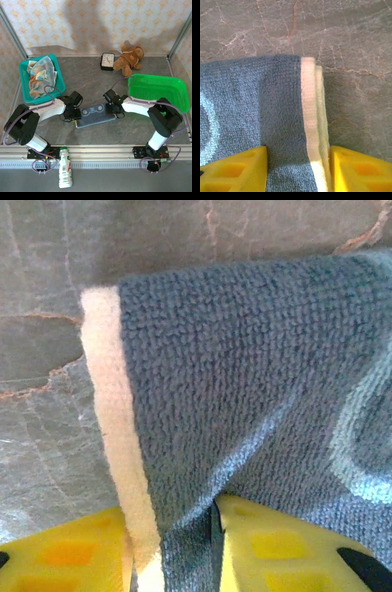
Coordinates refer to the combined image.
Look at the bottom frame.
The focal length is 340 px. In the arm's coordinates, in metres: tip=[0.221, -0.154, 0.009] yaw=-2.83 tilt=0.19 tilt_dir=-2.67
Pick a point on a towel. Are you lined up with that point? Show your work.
Towel: pixel (283, 377)
Going straight down, the gripper lands at: (171, 511)
Offset right in the image ~ 0.027 m
Offset up in the image ~ 0.039 m
Image right, in the arm's axes = (cos(yaw), sin(yaw)) = (cos(-2.83), sin(-2.83)) = (-0.952, -0.307)
Image up, in the arm's axes = (-sin(yaw), cos(yaw)) = (0.307, -0.952)
Move = offset right * image right + offset up * image up = 0.027 * (-0.952, -0.307) + 0.039 * (0.307, -0.952) = (-0.014, -0.045) m
Goal = tip + move = (0.221, -0.154) + (-0.014, -0.045) = (0.207, -0.199) m
Distance to move = sqrt((-0.014)**2 + (-0.045)**2) = 0.047 m
Lined up (within 0.02 m)? 0.047 >= 0.02, so no
